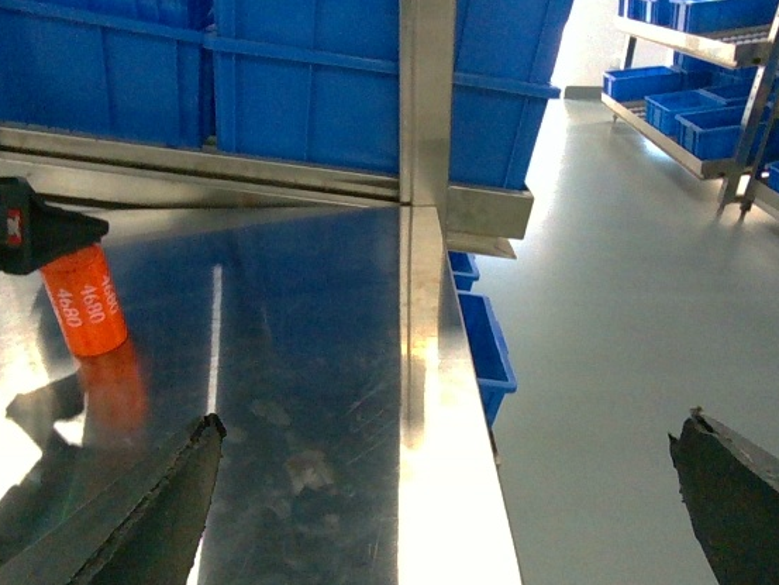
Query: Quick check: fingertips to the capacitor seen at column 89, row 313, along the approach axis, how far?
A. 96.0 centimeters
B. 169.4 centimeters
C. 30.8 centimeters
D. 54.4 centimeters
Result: C. 30.8 centimeters
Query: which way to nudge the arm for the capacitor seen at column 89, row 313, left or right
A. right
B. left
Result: B. left
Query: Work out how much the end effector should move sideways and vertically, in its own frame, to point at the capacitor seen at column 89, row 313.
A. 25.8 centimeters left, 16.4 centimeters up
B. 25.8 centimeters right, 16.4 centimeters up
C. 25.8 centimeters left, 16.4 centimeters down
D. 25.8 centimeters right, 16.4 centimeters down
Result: C. 25.8 centimeters left, 16.4 centimeters down
